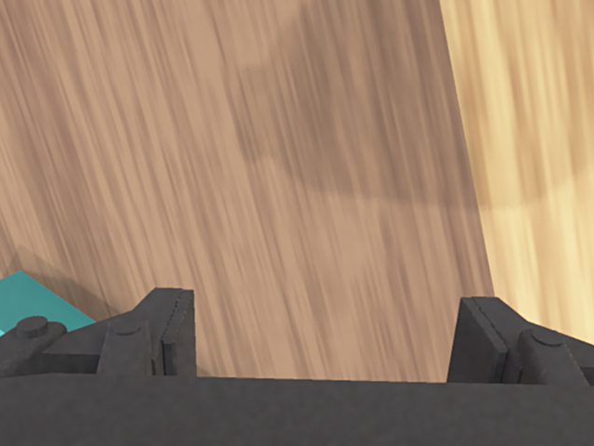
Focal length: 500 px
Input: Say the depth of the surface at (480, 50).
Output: 17.4 centimeters
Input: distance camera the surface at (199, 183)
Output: 19.7 centimeters
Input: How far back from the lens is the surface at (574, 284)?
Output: 18.7 centimeters
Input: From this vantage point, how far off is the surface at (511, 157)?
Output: 18.0 centimeters
